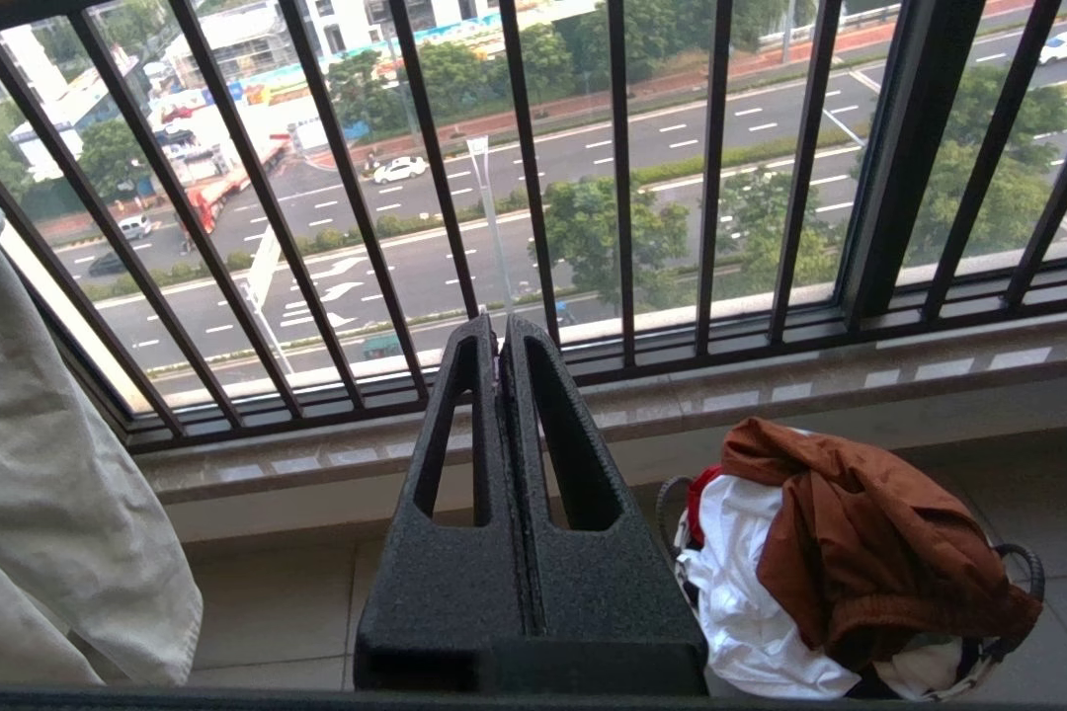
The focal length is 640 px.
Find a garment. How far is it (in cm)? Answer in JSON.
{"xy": [880, 571], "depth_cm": 68.3}
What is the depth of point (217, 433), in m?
1.175
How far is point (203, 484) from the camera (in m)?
1.168
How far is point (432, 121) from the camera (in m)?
0.849
